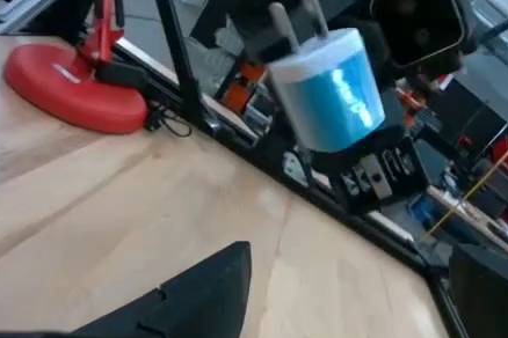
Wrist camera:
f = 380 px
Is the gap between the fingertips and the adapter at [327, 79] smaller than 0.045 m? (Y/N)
N
